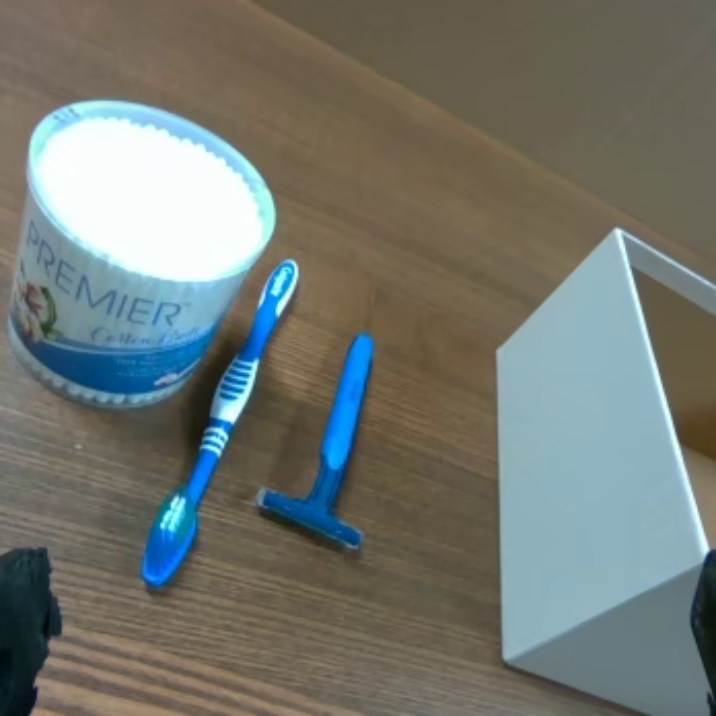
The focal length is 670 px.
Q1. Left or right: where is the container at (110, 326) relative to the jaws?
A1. I'm going with left.

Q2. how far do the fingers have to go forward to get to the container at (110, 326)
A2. Something like 12.7 centimetres.

